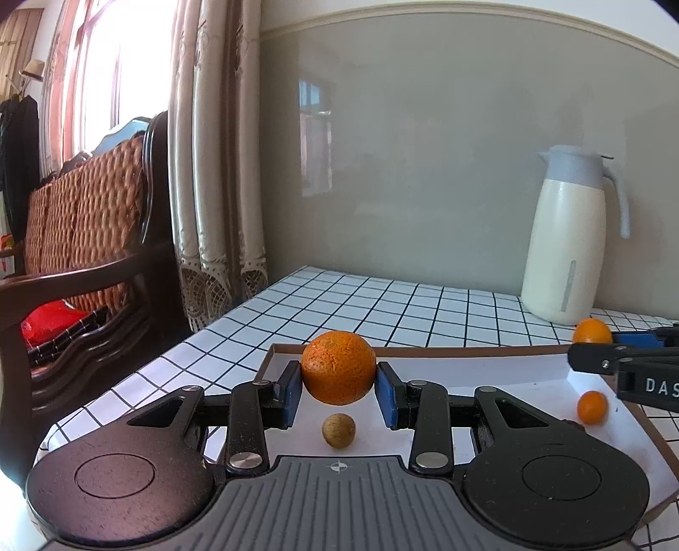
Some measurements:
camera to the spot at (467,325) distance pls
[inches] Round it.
17
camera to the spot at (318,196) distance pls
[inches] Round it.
25
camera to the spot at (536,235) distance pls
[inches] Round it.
17
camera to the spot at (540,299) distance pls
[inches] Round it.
17
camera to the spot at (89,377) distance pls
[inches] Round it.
20
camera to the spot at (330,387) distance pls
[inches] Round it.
5
